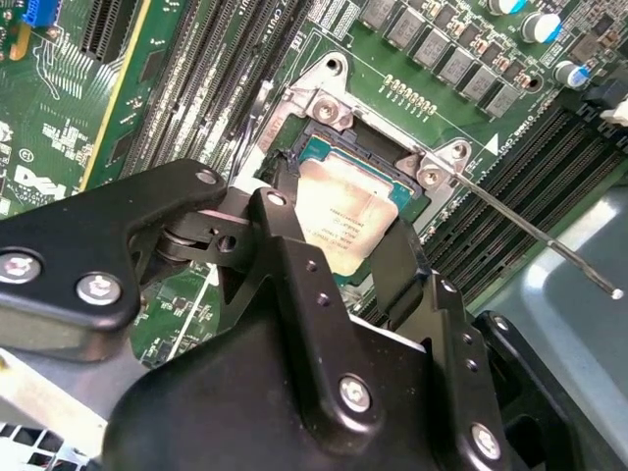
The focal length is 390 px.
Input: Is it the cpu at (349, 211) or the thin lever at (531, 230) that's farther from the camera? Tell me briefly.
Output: The cpu lies farther out.
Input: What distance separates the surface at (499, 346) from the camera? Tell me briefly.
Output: I'd estimate 11.1 centimetres.
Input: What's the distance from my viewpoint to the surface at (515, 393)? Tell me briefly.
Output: That's 10.2 centimetres.
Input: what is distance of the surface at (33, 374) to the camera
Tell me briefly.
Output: 5.8 centimetres, roughly.
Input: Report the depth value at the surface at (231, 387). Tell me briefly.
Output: 6.3 centimetres.
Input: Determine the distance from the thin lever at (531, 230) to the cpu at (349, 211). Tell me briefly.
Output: About 6.3 centimetres apart.
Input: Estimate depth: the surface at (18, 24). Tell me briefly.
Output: The depth is 11.4 centimetres.
